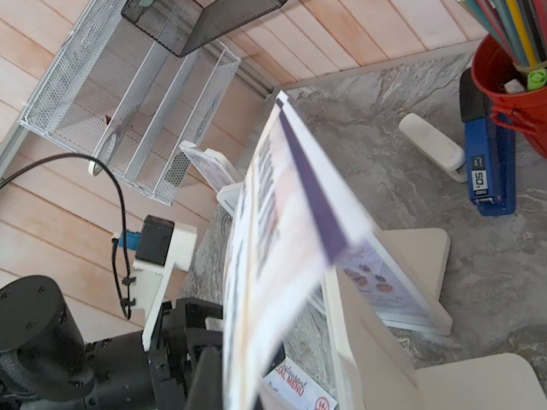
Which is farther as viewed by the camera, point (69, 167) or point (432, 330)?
point (69, 167)

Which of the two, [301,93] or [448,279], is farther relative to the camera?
[301,93]

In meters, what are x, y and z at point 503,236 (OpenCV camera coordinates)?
(0.228, 0.025, 0.438)

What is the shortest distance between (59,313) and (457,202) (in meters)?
0.42

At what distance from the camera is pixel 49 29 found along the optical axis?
2.310 ft

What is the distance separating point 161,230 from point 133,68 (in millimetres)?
507

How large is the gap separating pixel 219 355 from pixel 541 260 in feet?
1.33

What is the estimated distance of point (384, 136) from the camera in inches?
24.15

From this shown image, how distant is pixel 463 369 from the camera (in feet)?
1.36

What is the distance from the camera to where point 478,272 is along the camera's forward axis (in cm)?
44.2

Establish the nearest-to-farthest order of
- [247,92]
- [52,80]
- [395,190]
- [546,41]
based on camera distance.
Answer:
[546,41] < [395,190] < [52,80] < [247,92]

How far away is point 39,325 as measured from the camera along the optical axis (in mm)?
256

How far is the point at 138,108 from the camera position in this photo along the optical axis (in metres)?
0.72

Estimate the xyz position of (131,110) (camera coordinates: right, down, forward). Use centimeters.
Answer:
(-27.5, -17.0, 71.7)

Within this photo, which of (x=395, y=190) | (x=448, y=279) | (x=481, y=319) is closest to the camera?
(x=481, y=319)

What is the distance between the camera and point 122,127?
723 mm

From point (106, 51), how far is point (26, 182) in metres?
0.29

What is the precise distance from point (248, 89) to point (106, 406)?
0.75 meters

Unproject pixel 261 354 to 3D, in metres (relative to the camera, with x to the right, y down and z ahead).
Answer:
(-0.003, 0.022, 0.069)

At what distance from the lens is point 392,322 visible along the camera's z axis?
48.4 cm

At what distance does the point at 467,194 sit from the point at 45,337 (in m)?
0.44

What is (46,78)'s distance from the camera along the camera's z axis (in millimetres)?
631

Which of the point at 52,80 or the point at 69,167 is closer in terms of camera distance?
the point at 52,80
